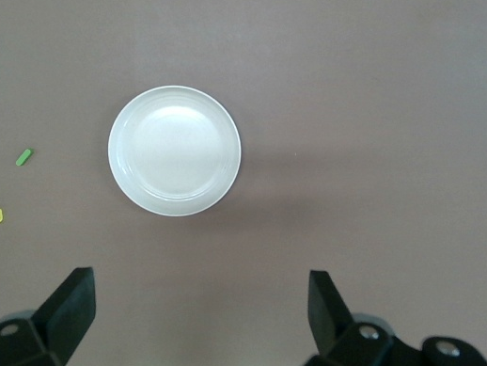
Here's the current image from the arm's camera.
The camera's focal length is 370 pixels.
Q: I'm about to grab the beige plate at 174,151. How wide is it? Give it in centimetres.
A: 19.9 centimeters
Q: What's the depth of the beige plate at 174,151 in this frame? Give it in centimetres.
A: 56.4 centimeters
